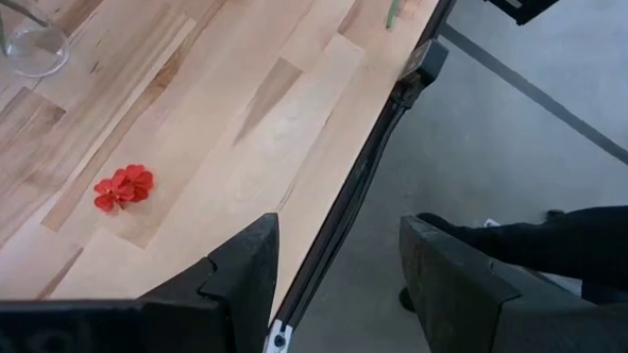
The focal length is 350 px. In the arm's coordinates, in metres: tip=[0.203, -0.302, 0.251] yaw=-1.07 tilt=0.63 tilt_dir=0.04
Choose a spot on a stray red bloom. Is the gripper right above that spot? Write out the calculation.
Stray red bloom: at (124, 189)
Spot straight below the gripper: (246, 241)
Error right in the picture ≈ -0.115 m
Error up in the picture ≈ 0.046 m
Picture right, in the arm's axes = (cos(yaw), sin(yaw)) = (cos(-1.07), sin(-1.07)) = (0.480, -0.877)
Picture up, in the arm's axes = (-sin(yaw), cos(yaw)) = (0.877, 0.480)
Move = error right × picture right + error up × picture up = -0.115 × (0.480, -0.877) + 0.046 × (0.877, 0.480) = (-0.015, 0.123) m
New position = tip + move = (0.203, -0.302) + (-0.015, 0.123) = (0.188, -0.179) m
Length of the move = √((-0.015)² + 0.123²) = 0.124 m
Lined up (within 0.02 m)? 0.124 ≥ 0.02, so no
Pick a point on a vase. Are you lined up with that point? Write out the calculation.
Vase: at (14, 30)
Spot straight below the gripper: (246, 241)
Error right in the picture ≈ -0.228 m
Error up in the picture ≈ 0.196 m
Picture right, in the arm's axes = (cos(yaw), sin(yaw)) = (cos(-1.07), sin(-1.07)) = (0.480, -0.877)
Picture up, in the arm's axes = (-sin(yaw), cos(yaw)) = (0.877, 0.480)
Move = error right × picture right + error up × picture up = -0.228 × (0.480, -0.877) + 0.196 × (0.877, 0.480) = (0.062, 0.294) m
New position = tip + move = (0.203, -0.302) + (0.062, 0.294) = (0.265, -0.008) m
Length of the move = √(0.062² + 0.294²) = 0.300 m
Lined up (within 0.02 m)? 0.300 ≥ 0.02, so no
